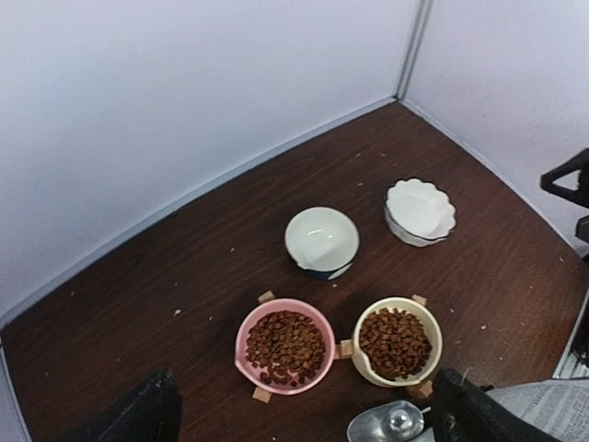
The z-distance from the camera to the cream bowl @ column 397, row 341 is 39.2 cm.
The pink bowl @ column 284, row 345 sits 38.8 cm from the camera.
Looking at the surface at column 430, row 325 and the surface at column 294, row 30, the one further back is the surface at column 294, row 30.
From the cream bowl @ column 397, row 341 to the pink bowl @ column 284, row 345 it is 15.2 cm.
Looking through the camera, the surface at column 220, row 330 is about 43.4 cm away.
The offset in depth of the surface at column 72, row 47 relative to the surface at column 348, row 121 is -46.3 cm.
